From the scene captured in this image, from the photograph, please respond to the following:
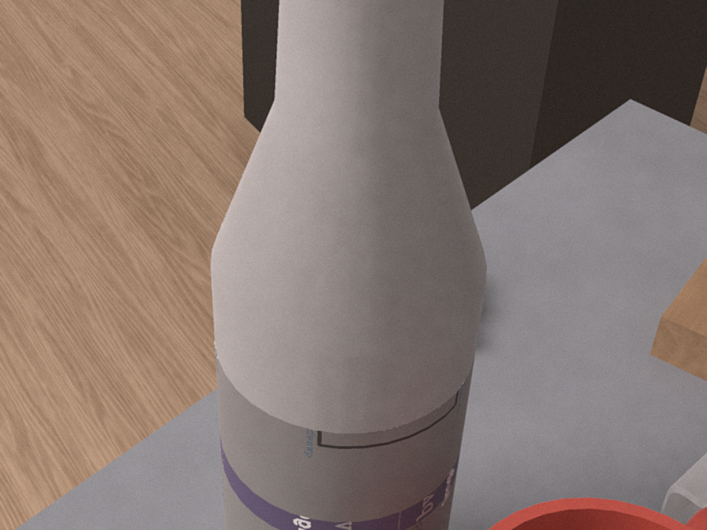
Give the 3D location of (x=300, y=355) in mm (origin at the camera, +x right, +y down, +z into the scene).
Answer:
(-11, 18, 226)

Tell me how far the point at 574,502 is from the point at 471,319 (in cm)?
4.8

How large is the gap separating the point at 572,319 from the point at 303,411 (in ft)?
0.728

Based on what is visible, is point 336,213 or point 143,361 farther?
point 143,361

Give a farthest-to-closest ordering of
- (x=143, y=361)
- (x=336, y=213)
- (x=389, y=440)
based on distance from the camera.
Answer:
1. (x=143, y=361)
2. (x=389, y=440)
3. (x=336, y=213)

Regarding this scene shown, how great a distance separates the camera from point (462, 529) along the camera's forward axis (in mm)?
361

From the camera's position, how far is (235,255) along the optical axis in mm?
231

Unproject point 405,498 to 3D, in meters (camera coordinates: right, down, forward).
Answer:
(0.012, 0.054, 0.260)

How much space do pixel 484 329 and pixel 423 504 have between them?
0.171 m

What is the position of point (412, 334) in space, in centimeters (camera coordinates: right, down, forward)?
(1.2, 1.4, 22.6)

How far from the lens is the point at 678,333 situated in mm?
411

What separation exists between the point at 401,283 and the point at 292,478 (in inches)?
2.31

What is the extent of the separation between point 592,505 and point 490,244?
0.231 metres

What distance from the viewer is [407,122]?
0.208 meters

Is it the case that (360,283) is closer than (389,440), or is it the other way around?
(360,283)

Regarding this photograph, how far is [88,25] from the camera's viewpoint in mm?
2208

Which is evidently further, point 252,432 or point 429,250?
point 252,432

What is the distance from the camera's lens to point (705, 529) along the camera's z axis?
0.258 meters

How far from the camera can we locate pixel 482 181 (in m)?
1.421

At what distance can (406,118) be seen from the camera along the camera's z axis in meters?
0.208

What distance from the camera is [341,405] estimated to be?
0.233 metres

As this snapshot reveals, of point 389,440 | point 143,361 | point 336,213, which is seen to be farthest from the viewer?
point 143,361

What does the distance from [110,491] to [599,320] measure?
0.637 feet
